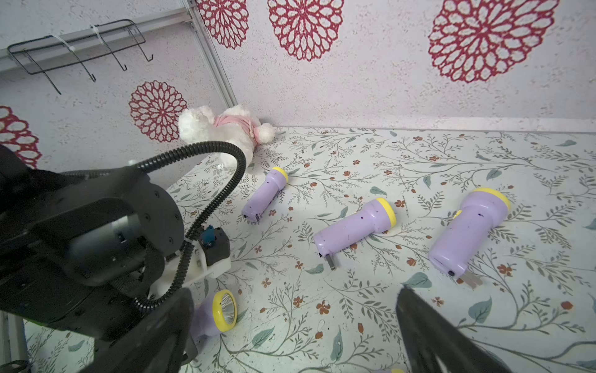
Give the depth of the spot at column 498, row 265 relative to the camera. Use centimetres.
approximately 24.9 cm
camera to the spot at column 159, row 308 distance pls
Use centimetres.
approximately 7.9 cm
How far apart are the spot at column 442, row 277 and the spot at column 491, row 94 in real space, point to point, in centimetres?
approximately 39.1 cm
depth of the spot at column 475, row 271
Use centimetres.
approximately 25.1 cm
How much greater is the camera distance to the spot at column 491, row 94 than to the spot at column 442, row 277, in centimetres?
approximately 16.9 cm
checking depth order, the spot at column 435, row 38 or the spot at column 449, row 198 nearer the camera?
the spot at column 449, row 198
